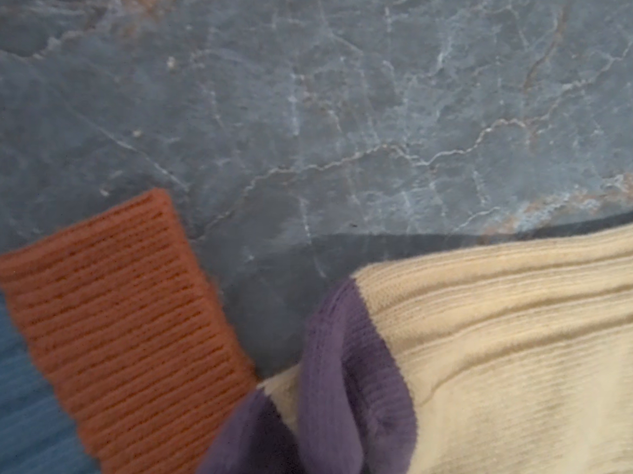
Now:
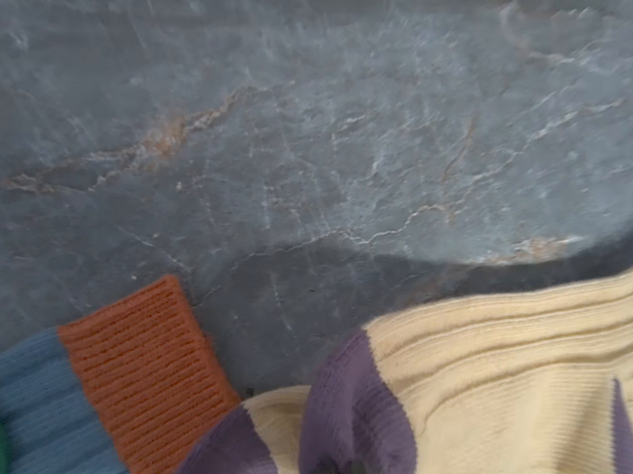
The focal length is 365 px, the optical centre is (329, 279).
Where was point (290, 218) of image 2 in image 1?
[326, 123]
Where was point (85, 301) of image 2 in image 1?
[32, 224]
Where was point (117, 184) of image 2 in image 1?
[78, 52]
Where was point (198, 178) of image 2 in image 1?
[199, 53]
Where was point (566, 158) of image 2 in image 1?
out of view
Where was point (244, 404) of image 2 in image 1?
[264, 376]
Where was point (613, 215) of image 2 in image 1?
out of view
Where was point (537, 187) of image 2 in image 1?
out of view
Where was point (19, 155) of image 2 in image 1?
out of view
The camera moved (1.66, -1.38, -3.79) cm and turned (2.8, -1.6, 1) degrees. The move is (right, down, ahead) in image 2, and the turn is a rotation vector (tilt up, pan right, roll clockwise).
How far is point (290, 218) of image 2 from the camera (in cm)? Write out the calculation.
Same point in image 1: (326, 123)
Lens distortion: small, but non-square pixels can throw off triangulation
Estimated depth: about 14.2 cm
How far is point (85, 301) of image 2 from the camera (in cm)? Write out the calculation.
Same point in image 1: (32, 224)
Lens distortion: small
Without the rotation = (32, 224) rotated by (-2.8, 1.6, -1) degrees = (49, 248)
Disparity in y = 248 - 301 = -53 px
Pixels from centre = 248 - 279 = -31 px
Depth = (focal length * move down - pixels from centre * move ahead) / disparity = (365 * (-1.38) - (-31) * (-3.79)) / (-53) = (-503.7 - 117.49) / (-53) = -621.19 / (-53) = 11.7 cm
